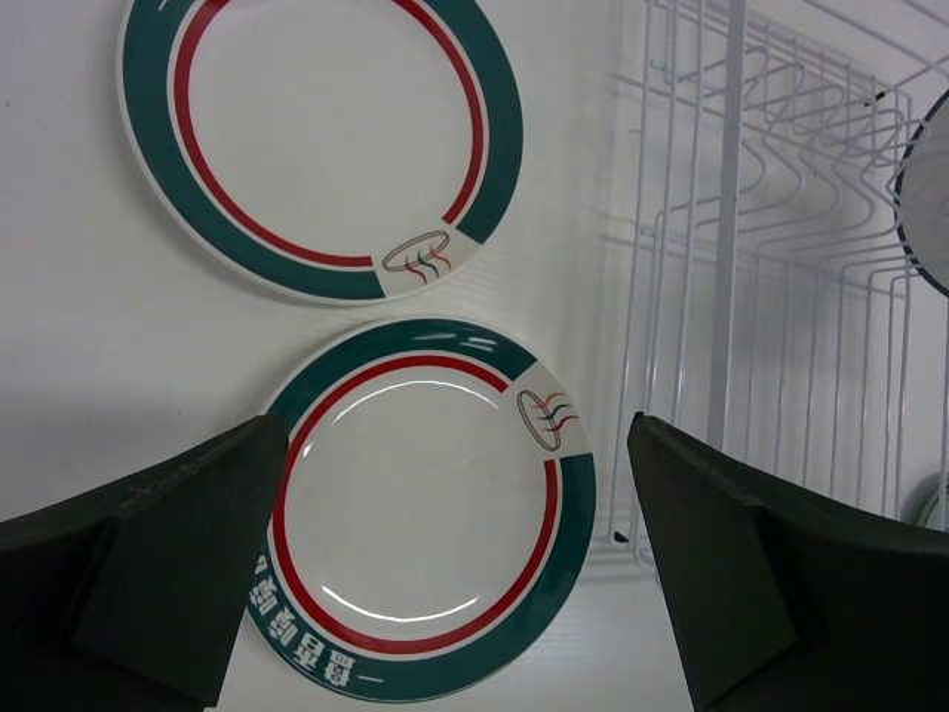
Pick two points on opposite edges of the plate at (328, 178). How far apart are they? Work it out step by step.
Physical span ≈ 19.6 cm
Opposite edges: (135, 152), (521, 152)
Span in the image = 521 - 135 = 386 px
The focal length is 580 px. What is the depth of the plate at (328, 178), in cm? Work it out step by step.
Depth = focal length * physical span / span in the image = 580 * 19.6 / 386 = 29.5 cm
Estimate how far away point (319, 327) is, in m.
0.299
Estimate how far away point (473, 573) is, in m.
0.328
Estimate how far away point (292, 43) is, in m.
0.296
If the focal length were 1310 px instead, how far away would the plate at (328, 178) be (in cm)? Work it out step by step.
Depth = focal length * physical span / span in the image = 1310 * 19.6 / 386 = 66.5 cm
